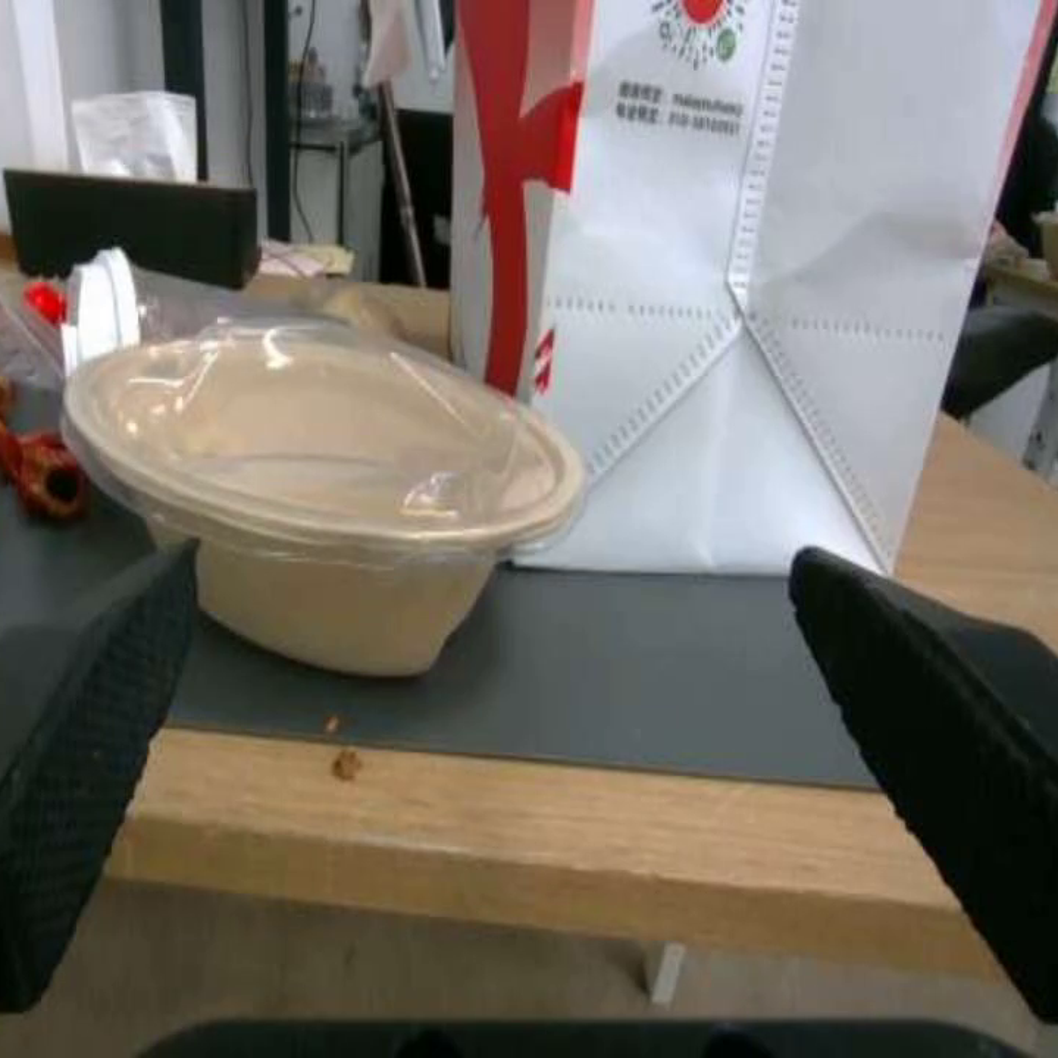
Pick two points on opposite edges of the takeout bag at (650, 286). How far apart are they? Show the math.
Real size ≈ 25.2 cm
Endpoints: (453, 286), (970, 286)
Apparent size = 970 − 453 = 517 px
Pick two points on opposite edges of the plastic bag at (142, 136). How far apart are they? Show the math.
Real size ≈ 12.5 cm
Endpoints: (75, 136), (196, 136)
Apparent size = 196 − 75 = 121 px
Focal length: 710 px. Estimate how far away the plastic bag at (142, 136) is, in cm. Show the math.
Depth = focal length × real size ÷ apparent size = 710 × 12.5 ÷ 121 = 73.3 cm
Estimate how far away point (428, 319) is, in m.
0.721
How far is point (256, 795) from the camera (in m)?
0.228
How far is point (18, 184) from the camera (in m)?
0.697
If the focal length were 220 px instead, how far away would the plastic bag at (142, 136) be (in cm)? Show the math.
Depth = focal length × real size ÷ apparent size = 220 × 12.5 ÷ 121 = 22.7 cm
